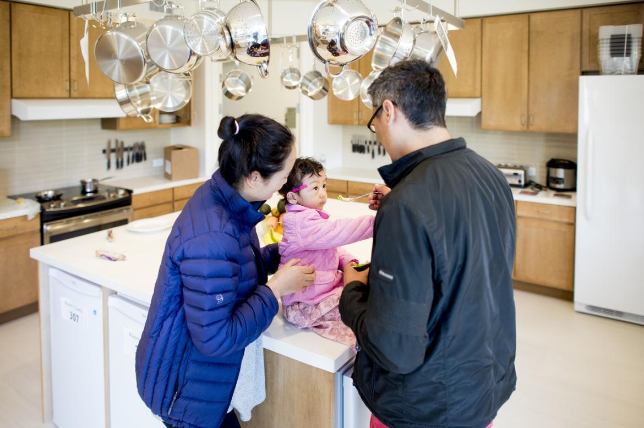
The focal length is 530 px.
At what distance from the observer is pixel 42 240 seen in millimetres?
4133

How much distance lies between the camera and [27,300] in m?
4.16

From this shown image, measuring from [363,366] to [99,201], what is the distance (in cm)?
364

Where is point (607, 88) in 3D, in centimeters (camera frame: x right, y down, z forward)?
(212, -93, 395)

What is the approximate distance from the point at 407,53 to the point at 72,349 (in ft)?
6.86

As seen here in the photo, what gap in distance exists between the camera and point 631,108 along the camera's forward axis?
3.87 metres

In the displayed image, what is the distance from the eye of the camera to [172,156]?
531 centimetres

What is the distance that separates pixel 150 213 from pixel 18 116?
55.2 inches

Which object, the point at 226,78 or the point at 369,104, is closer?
the point at 369,104

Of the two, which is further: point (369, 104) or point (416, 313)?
point (369, 104)

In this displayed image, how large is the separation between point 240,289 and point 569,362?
9.29ft

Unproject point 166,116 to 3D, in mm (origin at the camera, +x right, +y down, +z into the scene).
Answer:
(-1586, -997, 5426)

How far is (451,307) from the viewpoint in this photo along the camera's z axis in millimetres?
1304

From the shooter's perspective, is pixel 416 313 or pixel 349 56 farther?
pixel 349 56

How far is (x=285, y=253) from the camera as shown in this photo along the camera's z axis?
1918 mm

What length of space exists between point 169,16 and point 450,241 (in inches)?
58.3

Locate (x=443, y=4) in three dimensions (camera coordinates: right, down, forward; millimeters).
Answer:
(1114, -1914, 4859)

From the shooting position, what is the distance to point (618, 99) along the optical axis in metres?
3.92

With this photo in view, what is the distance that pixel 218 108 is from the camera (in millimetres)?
5625

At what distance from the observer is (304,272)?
5.65 feet

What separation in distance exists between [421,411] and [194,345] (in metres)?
0.67

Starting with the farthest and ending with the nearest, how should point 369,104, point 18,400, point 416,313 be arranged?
point 18,400 > point 369,104 > point 416,313

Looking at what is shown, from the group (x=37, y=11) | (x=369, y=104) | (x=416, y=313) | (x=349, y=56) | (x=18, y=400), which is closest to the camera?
(x=416, y=313)
